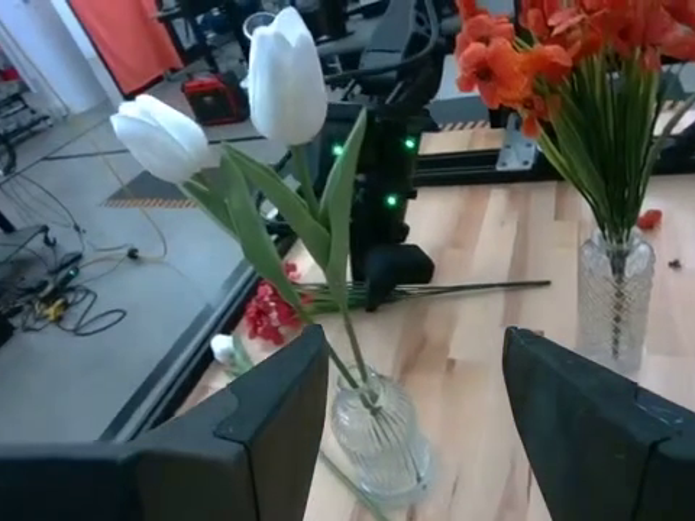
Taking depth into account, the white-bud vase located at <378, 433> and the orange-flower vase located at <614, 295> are 8.1in apart.
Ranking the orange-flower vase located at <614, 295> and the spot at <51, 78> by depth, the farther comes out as the spot at <51, 78>.
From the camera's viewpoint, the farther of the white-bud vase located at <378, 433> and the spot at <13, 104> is the spot at <13, 104>.
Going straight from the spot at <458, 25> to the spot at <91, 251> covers 115.2in.
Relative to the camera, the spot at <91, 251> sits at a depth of 112.4in.
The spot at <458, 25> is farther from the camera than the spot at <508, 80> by 7.1in.
